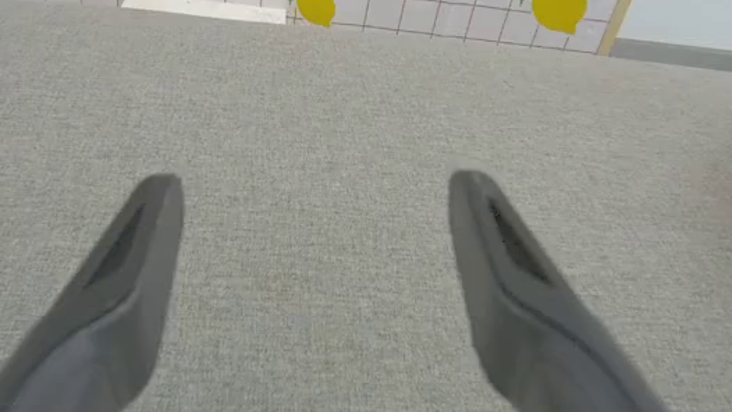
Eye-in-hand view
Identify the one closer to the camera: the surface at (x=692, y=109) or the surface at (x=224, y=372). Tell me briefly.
The surface at (x=224, y=372), by the look of it.
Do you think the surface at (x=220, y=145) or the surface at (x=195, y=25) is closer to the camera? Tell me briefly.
The surface at (x=220, y=145) is the nearer one.
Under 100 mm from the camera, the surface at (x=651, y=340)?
No.
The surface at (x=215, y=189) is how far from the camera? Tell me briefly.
Close to 273 mm.
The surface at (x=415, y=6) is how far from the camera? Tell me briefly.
Maybe 878 mm.
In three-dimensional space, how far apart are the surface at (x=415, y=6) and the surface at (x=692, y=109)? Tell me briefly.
They're about 540 mm apart.
